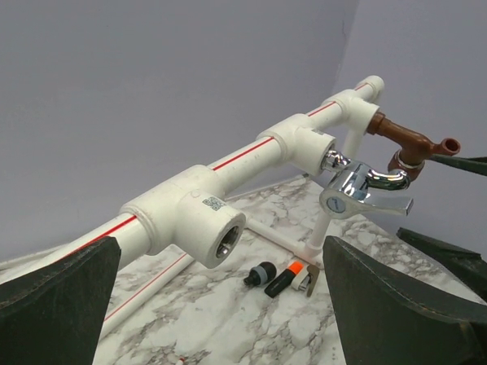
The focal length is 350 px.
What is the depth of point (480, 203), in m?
0.724
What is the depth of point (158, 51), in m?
0.597
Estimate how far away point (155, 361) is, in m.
0.526
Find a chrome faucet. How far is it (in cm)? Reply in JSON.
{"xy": [347, 197], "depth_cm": 27.3}
